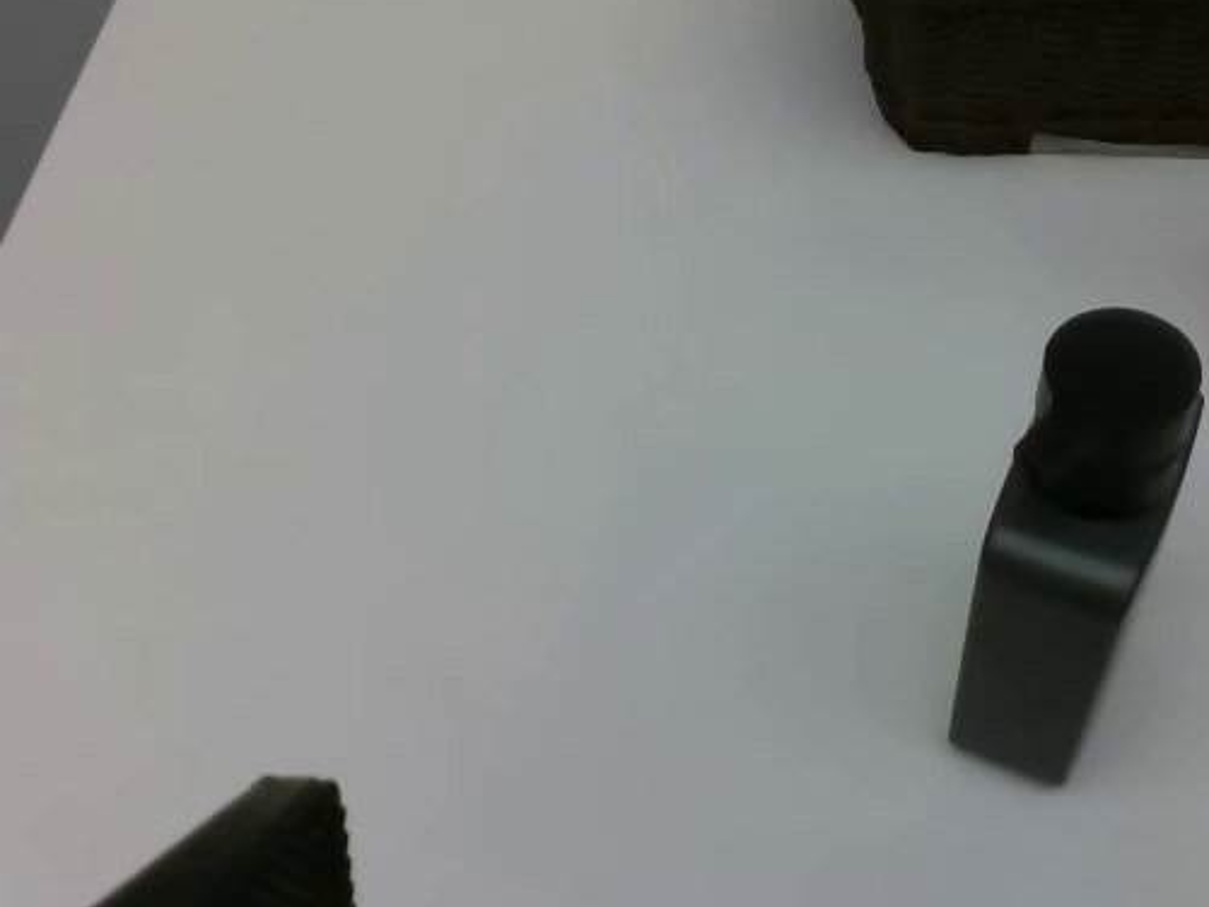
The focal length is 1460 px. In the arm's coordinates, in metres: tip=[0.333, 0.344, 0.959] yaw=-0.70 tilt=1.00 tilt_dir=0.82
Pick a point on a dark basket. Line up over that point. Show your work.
Dark basket: pixel (1159, 15)
Where the gripper would land: below the image
Error right in the image ≈ 0.127 m
Error up in the image ≈ 0.319 m
Image right, in the arm's axes = (cos(yaw), sin(yaw)) = (cos(-0.70), sin(-0.70)) = (0.765, -0.644)
Image up, in the arm's axes = (-sin(yaw), cos(yaw)) = (0.644, 0.765)
Move = error right · image right + error up · image up = 0.127 · (0.765, -0.644) + 0.319 · (0.644, 0.765) = (0.303, 0.162) m
Target = tip + move = (0.333, 0.344) + (0.303, 0.162) = (0.636, 0.506) m
Length of the move = √(0.303² + 0.162²) = 0.344 m
Lined up before the move (within 0.02 m)? 0.344 ≥ 0.02, so no
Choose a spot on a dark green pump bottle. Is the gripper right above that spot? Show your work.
Dark green pump bottle: pixel (1075, 592)
Where the gripper would land: below the image
Error right in the image ≈ 0.067 m
Error up in the image ≈ 0.100 m
Image right, in the arm's axes = (cos(yaw), sin(yaw)) = (cos(-0.70), sin(-0.70)) = (0.765, -0.644)
Image up, in the arm's axes = (-sin(yaw), cos(yaw)) = (0.644, 0.765)
Move = error right · image right + error up · image up = 0.067 · (0.765, -0.644) + 0.100 · (0.644, 0.765) = (0.116, 0.033) m
Target = tip + move = (0.333, 0.344) + (0.116, 0.033) = (0.449, 0.377) m
Length of the move = √(0.116² + 0.033²) = 0.121 m
Lined up (within 0.02 m)? 0.121 ≥ 0.02, so no
